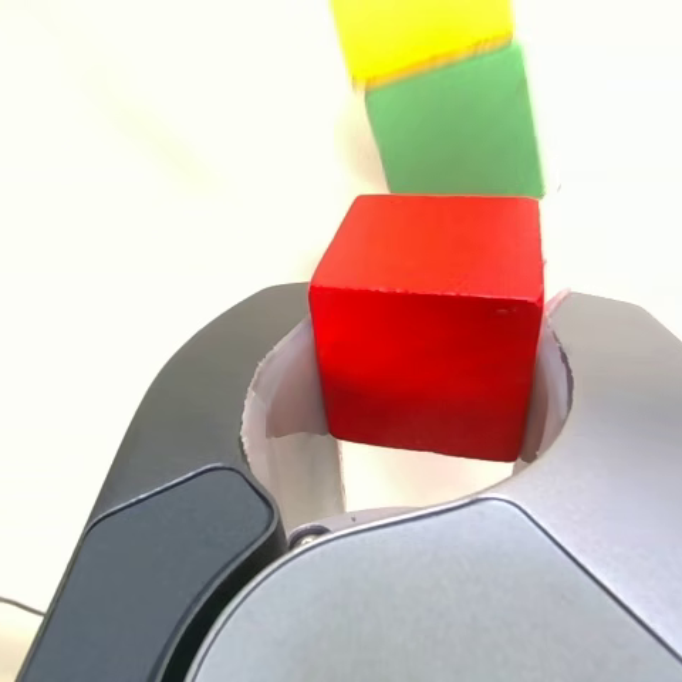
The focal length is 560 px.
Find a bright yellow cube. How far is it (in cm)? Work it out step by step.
Pixel: (421, 27)
Edges: (340, 44), (505, 44)
Apparent span = 505 − 340 = 165 px
Actual span ≈ 3.8 cm
Distance from the camera = focal length × actual span / apparent span = 560 × 3.8 / 165 = 12.9 cm
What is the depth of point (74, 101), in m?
0.195
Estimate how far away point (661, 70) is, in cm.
15.8
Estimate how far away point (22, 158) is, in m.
0.212
